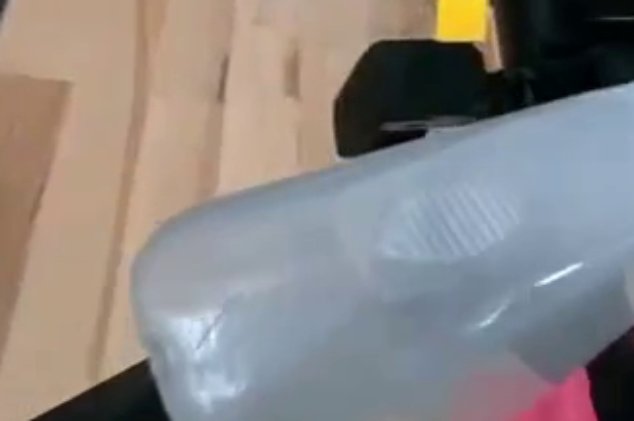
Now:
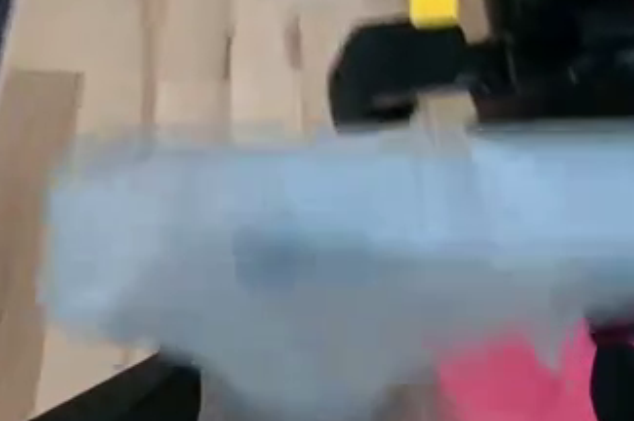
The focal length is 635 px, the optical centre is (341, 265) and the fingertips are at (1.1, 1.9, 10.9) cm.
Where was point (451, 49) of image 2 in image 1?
[473, 74]
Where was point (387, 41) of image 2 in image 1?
[407, 60]
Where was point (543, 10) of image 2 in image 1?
[564, 46]
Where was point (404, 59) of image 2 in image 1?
[422, 81]
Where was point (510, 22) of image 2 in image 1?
[526, 59]
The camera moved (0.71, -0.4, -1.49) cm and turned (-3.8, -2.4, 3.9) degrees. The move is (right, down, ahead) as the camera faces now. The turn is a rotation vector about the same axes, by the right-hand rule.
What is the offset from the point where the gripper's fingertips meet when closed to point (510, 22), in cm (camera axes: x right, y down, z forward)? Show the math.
Match in image 1: (526, 59)
Lens distortion: small
Corrected for the turn = (526, 59) rotated by (3.8, 2.4, -3.9) degrees = (544, -5)
Disparity in x = 544 - 510 = 34 px
Pixels from centre = 544 - 341 = 203 px
Depth = (focal length · move right - pixels from centre · move ahead) / disparity = (635 · 0.71 - 203 · (-1.49)) / 34 = (450.85 - (-302.47)) / 34 = 753.32 / 34 = 22.2 cm
Right of the camera = (x - centre x) · depth / focal length = (510 - 341) · 22.2 / 635 = 5.9 cm
Down from the camera = (y - centre y) · depth / focal length = (22 - 265) · 22.2 / 635 = -8.5 cm
From the fingertips = (right, down, depth) - fingertips = (5.9, -8.5, 22.2) - (1.1, 1.9, 10.9) = (4.8, -10.4, 11.3) cm
Between the fingers? no
